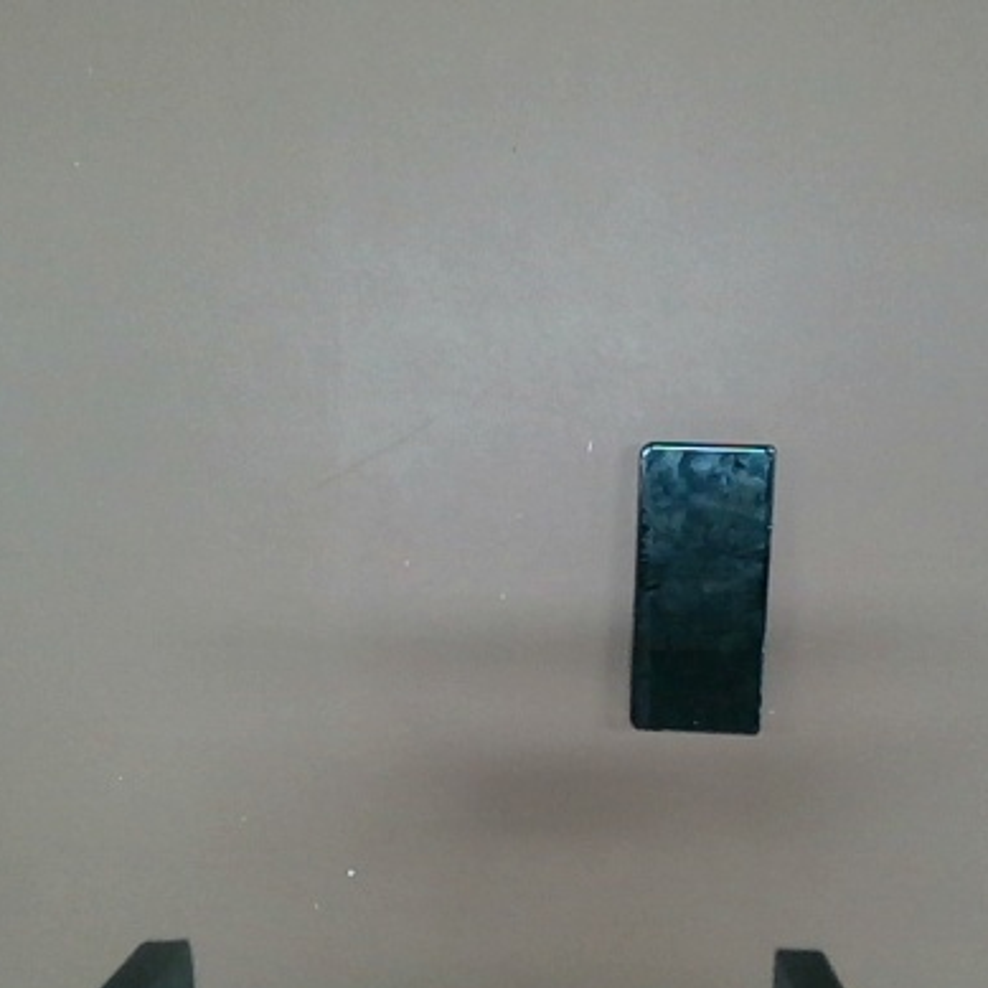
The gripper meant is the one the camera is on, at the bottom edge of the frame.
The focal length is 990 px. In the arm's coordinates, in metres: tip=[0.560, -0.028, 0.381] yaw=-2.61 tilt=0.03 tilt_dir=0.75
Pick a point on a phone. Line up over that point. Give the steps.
Phone: pixel (707, 494)
Spot straight below the gripper: (550, 637)
Gap right in the picture ≈ 0.085 m
Gap up in the picture ≈ 0.078 m
Picture right, in the arm's axes = (cos(yaw), sin(yaw)) = (cos(-2.61), sin(-2.61)) = (-0.862, -0.507)
Picture up, in the arm's axes = (-sin(yaw), cos(yaw)) = (0.507, -0.862)
Move = gap right * picture right + gap up * picture up = 0.085 * (-0.862, -0.507) + 0.078 * (0.507, -0.862) = (-0.034, -0.110) m
New position = tip + move = (0.560, -0.028) + (-0.034, -0.110) = (0.526, -0.138) m
Distance to move = sqrt((-0.034)^2 + (-0.110)^2) = 0.115 m
Lined up before moving (within 0.02 m)? 0.115 >= 0.02, so no
